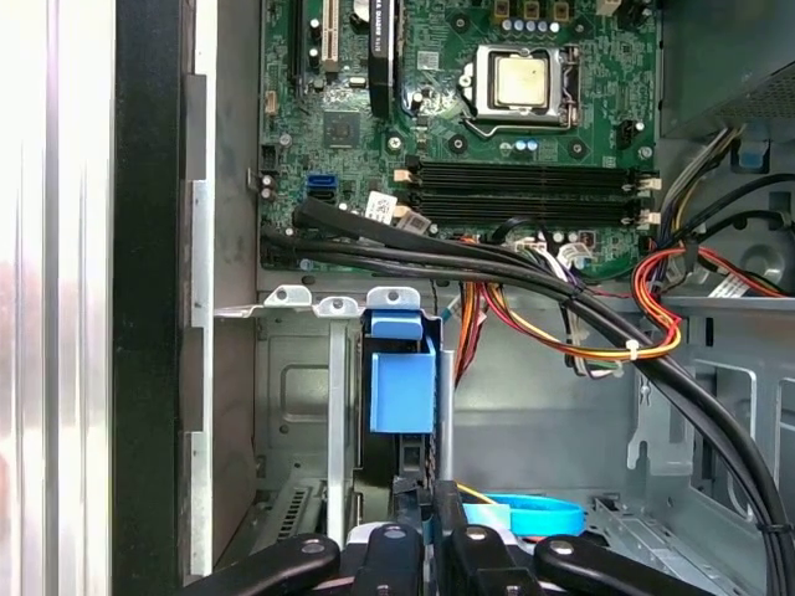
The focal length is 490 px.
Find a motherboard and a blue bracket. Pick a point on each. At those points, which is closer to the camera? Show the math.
Motherboard: pixel (445, 118), depth: about 30.0 cm
Blue bracket: pixel (401, 378), depth: about 16.0 cm
Depths: 16.0 < 30.0
Closer to the camera: blue bracket
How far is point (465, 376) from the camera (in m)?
0.32
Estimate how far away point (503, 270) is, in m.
0.24
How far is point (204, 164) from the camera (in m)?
0.15
